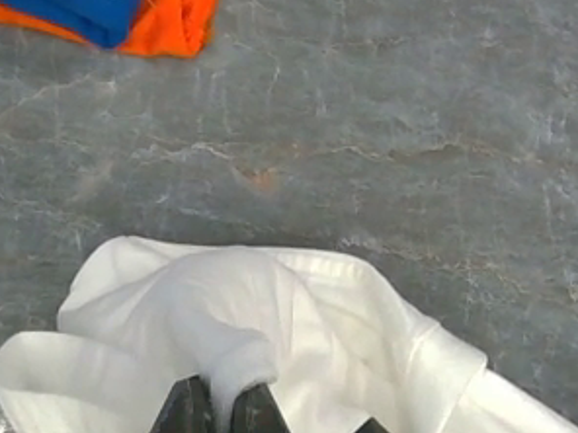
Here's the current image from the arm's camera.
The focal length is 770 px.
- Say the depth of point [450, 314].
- 37.5 centimetres.
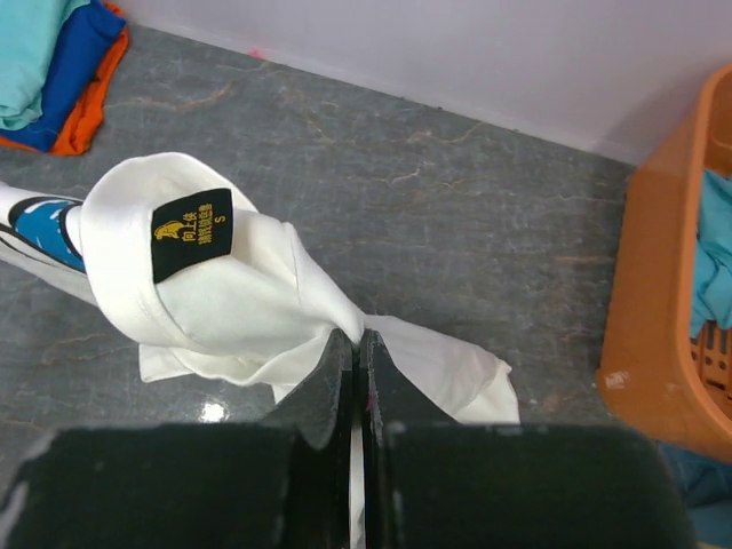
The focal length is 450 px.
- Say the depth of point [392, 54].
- 56.1 centimetres.
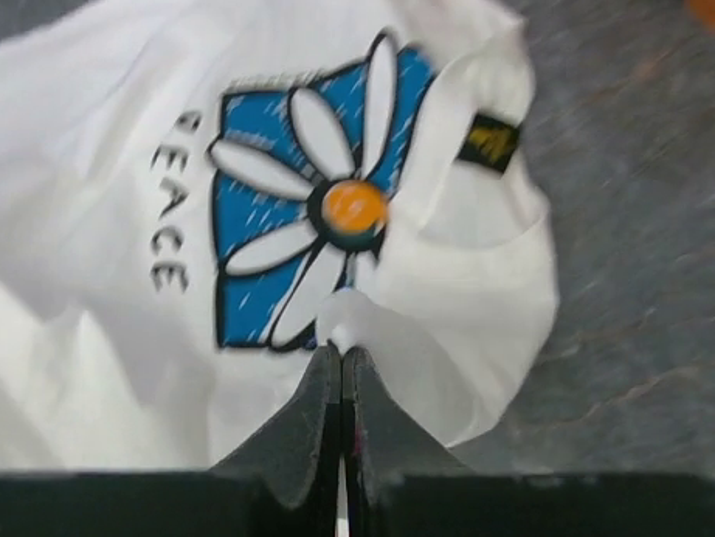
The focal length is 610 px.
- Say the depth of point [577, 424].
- 36.1 centimetres.
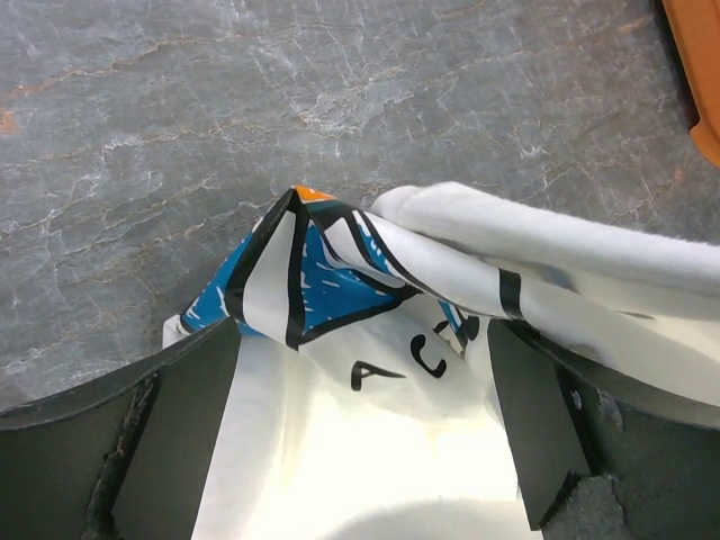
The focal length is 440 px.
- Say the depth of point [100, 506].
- 7.4 centimetres.
